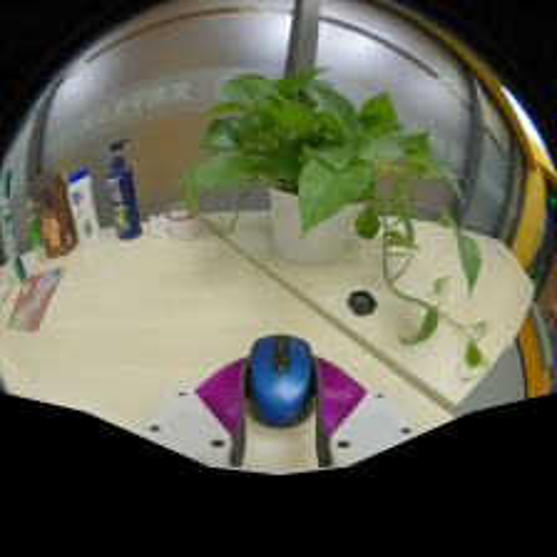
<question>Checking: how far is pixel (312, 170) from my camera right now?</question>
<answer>Pixel (312, 170) sits about 18.6 centimetres away.</answer>
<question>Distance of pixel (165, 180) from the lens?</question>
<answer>53.1 centimetres from the camera.</answer>
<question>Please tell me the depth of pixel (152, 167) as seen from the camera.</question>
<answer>That's 49.3 centimetres.</answer>
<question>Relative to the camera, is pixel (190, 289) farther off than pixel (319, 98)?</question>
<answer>Yes</answer>
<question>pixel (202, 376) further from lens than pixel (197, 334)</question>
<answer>No</answer>
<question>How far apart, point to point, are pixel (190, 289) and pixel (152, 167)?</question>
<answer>The distance is about 44.3 centimetres.</answer>
